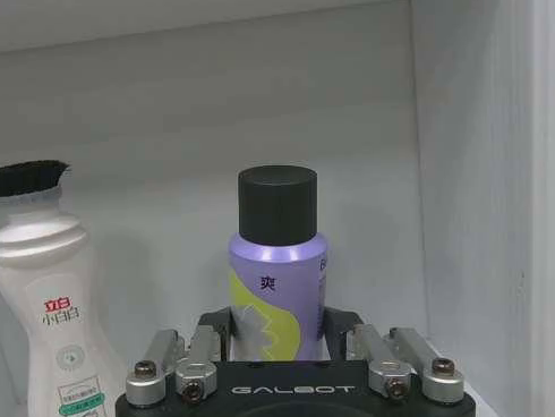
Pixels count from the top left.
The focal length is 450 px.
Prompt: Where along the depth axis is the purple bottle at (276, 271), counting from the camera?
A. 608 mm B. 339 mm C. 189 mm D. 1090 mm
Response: C

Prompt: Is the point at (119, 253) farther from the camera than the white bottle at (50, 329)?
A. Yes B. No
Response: A

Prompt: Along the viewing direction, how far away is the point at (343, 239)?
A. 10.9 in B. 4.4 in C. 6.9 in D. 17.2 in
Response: A

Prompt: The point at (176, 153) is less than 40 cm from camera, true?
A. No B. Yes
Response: B

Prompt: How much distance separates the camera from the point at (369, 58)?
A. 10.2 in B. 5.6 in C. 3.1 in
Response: A

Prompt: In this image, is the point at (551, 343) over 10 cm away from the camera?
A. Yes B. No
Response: A

